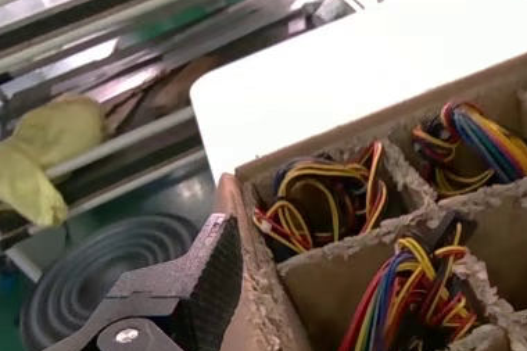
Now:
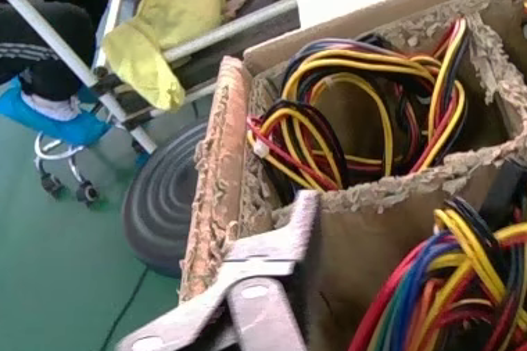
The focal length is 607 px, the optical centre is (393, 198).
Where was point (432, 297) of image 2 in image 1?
[398, 289]
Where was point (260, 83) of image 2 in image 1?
[248, 188]
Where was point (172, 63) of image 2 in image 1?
[54, 180]
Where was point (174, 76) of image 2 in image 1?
[57, 193]
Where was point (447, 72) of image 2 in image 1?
[374, 174]
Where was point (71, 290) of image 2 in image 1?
out of view
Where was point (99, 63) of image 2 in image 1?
out of view
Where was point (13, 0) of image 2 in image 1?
out of view
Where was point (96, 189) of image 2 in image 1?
out of view
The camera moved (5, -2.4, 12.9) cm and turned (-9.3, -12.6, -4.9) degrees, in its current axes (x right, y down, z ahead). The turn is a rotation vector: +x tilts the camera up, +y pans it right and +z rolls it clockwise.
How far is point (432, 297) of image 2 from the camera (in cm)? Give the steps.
In image 1: (398, 289)
Lens distortion: small
With the camera's turn undone = (398, 289) rotated by (9.3, 12.6, 4.9) degrees = (529, 196)
Disparity in y = 196 - 297 = -101 px
Pixels from centre = 196 - 198 = -2 px
Depth = (focal length * move down - pixels from centre * move ahead) / disparity = (607 * (-2.4) - (-2) * 12.9) / (-101) = (-1456.8 - (-25.8)) / (-101) = -1431 / (-101) = 14.2 cm
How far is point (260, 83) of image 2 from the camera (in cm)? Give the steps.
In image 1: (248, 188)
Lens distortion: small
With the camera's turn undone = (248, 188) rotated by (9.3, 12.6, 4.9) degrees = (389, 83)
Disparity in x = 389 - 260 = 129 px
Pixels from centre = 389 - 393 = -4 px
Depth = (focal length * move right - pixels from centre * move ahead) / disparity = (607 * 5 - (-4) * 12.9) / 129 = (3035 - (-51.6)) / 129 = 3086.6 / 129 = 23.9 cm
